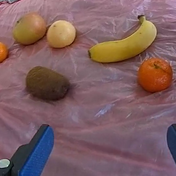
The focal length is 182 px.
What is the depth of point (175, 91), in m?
0.23
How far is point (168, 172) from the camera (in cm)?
16.0
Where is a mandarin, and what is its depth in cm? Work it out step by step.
Position in the image: (155, 74)
Opposite edges: (137, 75), (172, 75)
Size in the image = 172 - 137 = 35 px
Actual size ≈ 4.8 cm
Distance = focal length * actual size / size in the image = 182 * 4.8 / 35 = 25.0 cm
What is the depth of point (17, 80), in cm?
27.5
